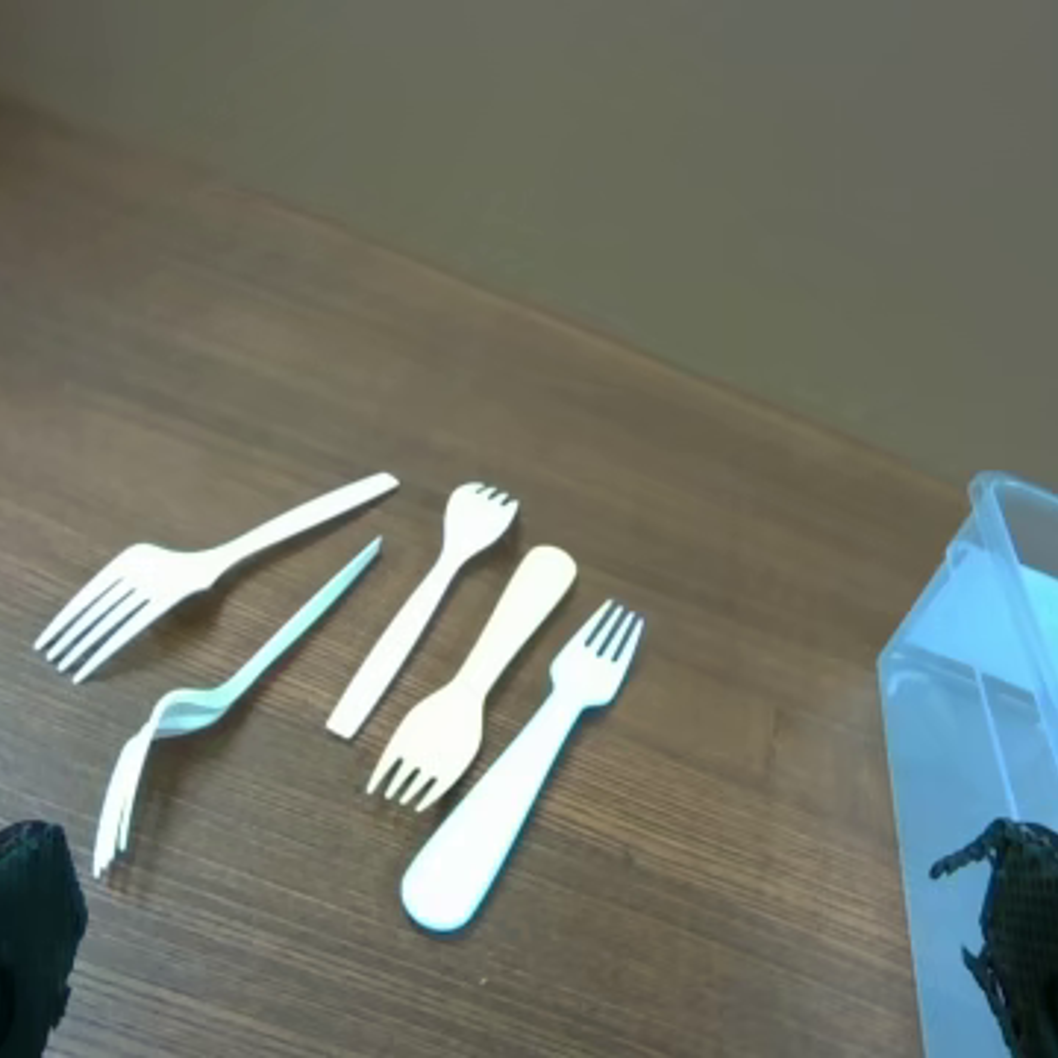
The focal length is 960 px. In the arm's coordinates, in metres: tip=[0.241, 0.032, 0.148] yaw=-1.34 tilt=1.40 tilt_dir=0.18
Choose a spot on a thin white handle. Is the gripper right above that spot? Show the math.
Thin white handle: at (454, 871)
Going straight down, the gripper lands: below the picture
Error right in the picture ≈ 0.030 m
Error up in the picture ≈ 0.108 m
Picture right, in the arm's axes = (cos(yaw), sin(yaw)) = (cos(-1.34), sin(-1.34)) = (0.229, -0.973)
Picture up, in the arm's axes = (-sin(yaw), cos(yaw)) = (0.973, 0.229)
Move = error right * picture right + error up * picture up = 0.030 * (0.229, -0.973) + 0.108 * (0.973, 0.229) = (0.112, -0.004) m
Target = tip + move = (0.241, 0.032) + (0.112, -0.004) = (0.353, 0.028) m
Distance to move = sqrt(0.112^2 + (-0.004)^2) = 0.112 m
Lined up (within 0.02 m)? 0.112 >= 0.02, so no
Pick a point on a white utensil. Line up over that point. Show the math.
White utensil: at (433, 747)
Going straight down, the gripper lands: below the picture
Error right in the picture ≈ 0.019 m
Error up in the picture ≈ 0.151 m
Picture right, in the arm's axes = (cos(yaw), sin(yaw)) = (cos(-1.34), sin(-1.34)) = (0.229, -0.973)
Picture up, in the arm's axes = (-sin(yaw), cos(yaw)) = (0.973, 0.229)
Move = error right * picture right + error up * picture up = 0.019 * (0.229, -0.973) + 0.151 * (0.973, 0.229) = (0.151, 0.016) m
Target = tip + move = (0.241, 0.032) + (0.151, 0.016) = (0.392, 0.048) m
Distance to move = sqrt(0.151^2 + 0.016^2) = 0.152 m
Lined up already (within 0.02 m)? 0.152 >= 0.02, so no
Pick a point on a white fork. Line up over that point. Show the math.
White fork: at (154, 574)
Going straight down, the gripper lands: below the picture
Error right in the picture ≈ -0.083 m
Error up in the picture ≈ 0.188 m
Picture right, in the arm's axes = (cos(yaw), sin(yaw)) = (cos(-1.34), sin(-1.34)) = (0.229, -0.973)
Picture up, in the arm's axes = (-sin(yaw), cos(yaw)) = (0.973, 0.229)
Move = error right * picture right + error up * picture up = -0.083 * (0.229, -0.973) + 0.188 * (0.973, 0.229) = (0.164, 0.124) m
Target = tip + move = (0.241, 0.032) + (0.164, 0.124) = (0.405, 0.156) m
Distance to move = sqrt(0.164^2 + 0.124^2) = 0.206 m
Lined up already (within 0.02 m)? 0.206 >= 0.02, so no
